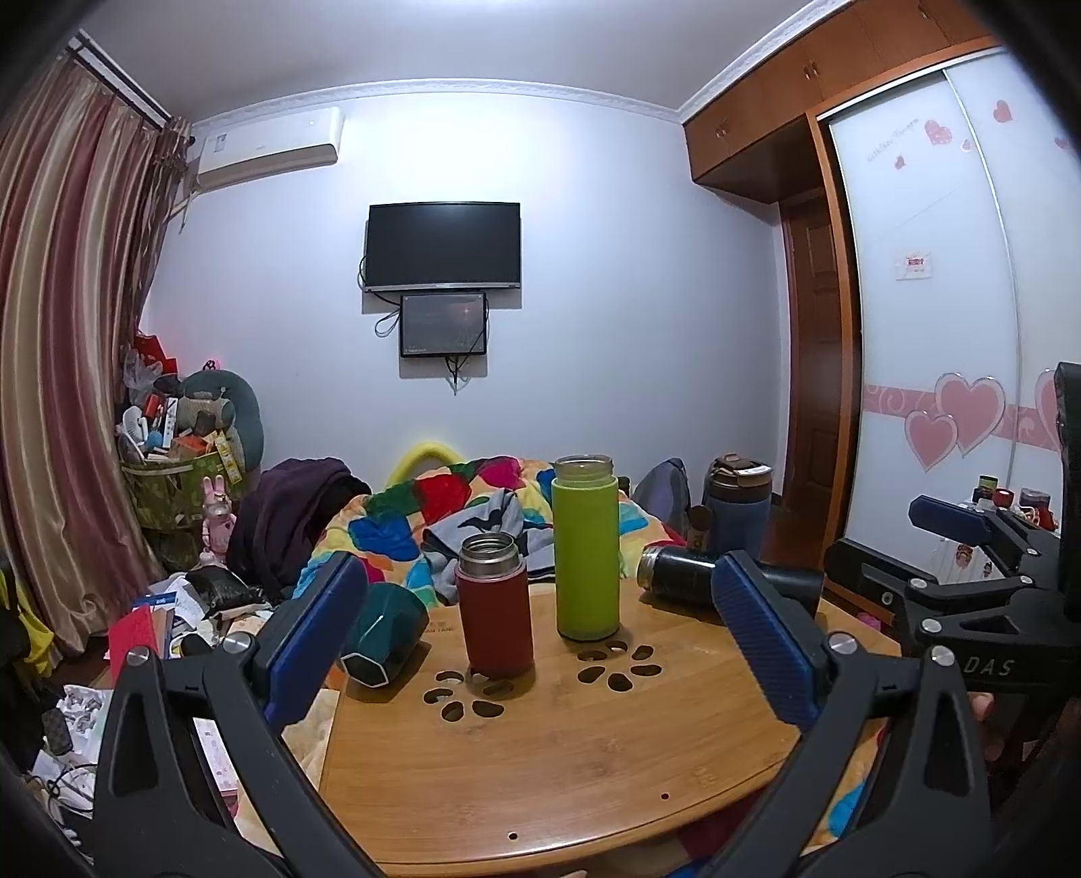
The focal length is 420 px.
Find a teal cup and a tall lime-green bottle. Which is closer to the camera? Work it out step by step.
Teal cup: pixel (392, 620), depth ≈ 32.8 cm
Tall lime-green bottle: pixel (583, 485), depth ≈ 36.2 cm
Comparison: 32.8 < 36.2
Answer: teal cup
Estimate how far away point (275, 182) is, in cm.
156.2
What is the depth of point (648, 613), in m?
0.422
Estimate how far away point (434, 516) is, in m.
0.954
